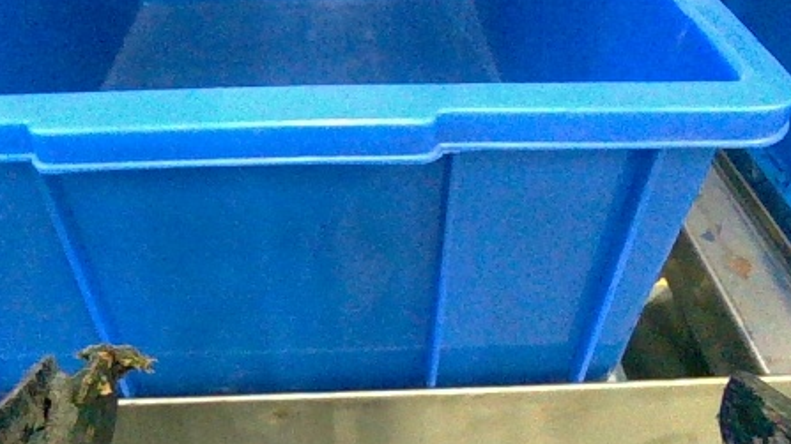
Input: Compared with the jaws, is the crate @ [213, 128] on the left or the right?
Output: Left
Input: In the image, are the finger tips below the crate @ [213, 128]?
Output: Yes
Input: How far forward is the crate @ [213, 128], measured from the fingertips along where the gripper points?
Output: Approximately 11.5 centimetres
